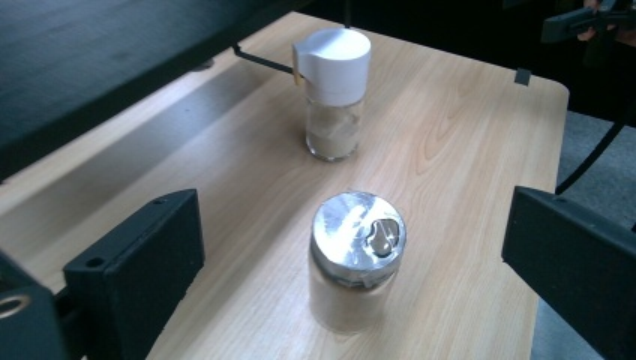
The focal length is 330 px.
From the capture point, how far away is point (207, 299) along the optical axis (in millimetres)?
337

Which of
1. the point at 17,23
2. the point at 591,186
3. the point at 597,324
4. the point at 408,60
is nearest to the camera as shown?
the point at 597,324

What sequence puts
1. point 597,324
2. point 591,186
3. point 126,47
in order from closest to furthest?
point 597,324
point 126,47
point 591,186

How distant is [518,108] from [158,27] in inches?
23.11

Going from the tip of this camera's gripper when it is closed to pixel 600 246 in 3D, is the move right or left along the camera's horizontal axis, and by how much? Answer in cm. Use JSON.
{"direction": "right", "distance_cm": 5.1}

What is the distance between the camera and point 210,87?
608 millimetres

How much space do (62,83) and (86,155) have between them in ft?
0.914

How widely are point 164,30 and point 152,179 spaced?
0.218m

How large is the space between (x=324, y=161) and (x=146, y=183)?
0.821 feet

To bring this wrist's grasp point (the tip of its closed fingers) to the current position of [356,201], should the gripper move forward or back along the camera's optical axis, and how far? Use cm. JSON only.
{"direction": "forward", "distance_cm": 15.0}

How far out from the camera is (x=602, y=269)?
70 mm

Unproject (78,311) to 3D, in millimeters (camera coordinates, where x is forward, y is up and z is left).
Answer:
(58, -24, 43)

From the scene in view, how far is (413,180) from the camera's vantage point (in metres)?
0.458

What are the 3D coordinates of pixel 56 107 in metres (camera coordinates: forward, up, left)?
(0.226, 0.051, 0.183)

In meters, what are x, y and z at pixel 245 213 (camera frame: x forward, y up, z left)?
(0.413, -0.043, 0.090)

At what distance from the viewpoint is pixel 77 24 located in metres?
0.312

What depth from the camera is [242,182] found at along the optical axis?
0.449 m

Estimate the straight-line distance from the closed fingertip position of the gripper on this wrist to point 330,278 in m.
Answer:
0.150

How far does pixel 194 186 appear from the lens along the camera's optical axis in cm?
44.1

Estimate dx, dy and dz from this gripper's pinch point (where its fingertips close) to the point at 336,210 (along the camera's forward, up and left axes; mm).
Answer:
(145, -18, -5)

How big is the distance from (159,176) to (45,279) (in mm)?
171

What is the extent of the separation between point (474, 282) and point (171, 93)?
568 millimetres

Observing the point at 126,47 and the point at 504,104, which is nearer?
the point at 126,47

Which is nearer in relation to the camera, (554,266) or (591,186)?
(554,266)

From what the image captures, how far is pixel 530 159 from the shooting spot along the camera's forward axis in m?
0.493

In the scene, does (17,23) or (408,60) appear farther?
(408,60)

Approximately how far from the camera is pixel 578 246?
0.075m
